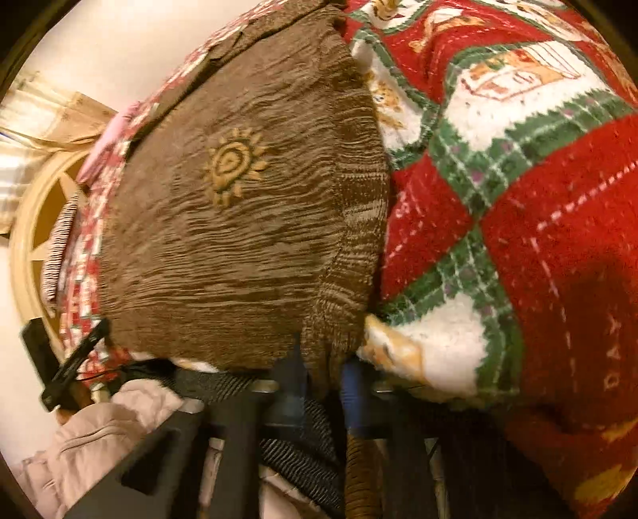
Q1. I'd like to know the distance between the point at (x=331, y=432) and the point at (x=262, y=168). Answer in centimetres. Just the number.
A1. 20.0

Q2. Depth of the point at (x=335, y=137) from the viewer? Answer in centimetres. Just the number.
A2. 10.6

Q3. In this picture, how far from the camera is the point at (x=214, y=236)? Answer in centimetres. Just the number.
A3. 13.6

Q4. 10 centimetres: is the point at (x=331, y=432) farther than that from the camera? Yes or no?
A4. yes

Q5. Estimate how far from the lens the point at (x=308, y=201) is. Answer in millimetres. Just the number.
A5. 111

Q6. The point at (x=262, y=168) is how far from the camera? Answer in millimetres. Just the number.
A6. 122

